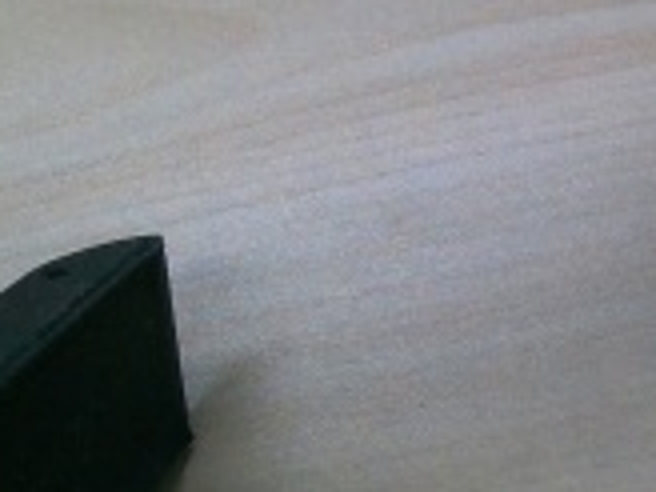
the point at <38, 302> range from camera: 76 mm
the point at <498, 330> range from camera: 106 mm
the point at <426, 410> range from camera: 104 mm
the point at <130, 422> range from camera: 82 mm
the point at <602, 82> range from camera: 116 mm
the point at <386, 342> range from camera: 108 mm
